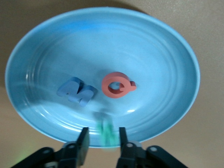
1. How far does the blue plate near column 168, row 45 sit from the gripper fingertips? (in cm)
12.0 cm
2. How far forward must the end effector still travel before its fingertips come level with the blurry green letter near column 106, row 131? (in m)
0.028 m
